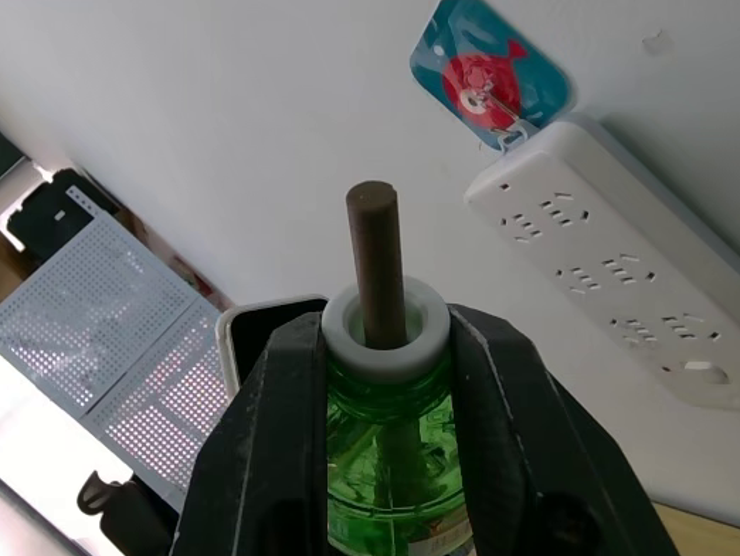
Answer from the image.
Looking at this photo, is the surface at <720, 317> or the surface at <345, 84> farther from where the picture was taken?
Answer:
I'd go with the surface at <345, 84>.
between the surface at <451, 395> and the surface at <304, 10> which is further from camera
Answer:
The surface at <304, 10> is more distant.
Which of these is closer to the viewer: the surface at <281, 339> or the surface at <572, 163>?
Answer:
The surface at <281, 339> is closer.
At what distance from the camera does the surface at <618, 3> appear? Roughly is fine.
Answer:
Depth: 226 mm.
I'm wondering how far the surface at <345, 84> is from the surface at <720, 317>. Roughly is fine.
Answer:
My estimate is 256 mm.
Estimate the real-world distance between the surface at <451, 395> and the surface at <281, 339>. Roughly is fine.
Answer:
It comes to 30 mm.
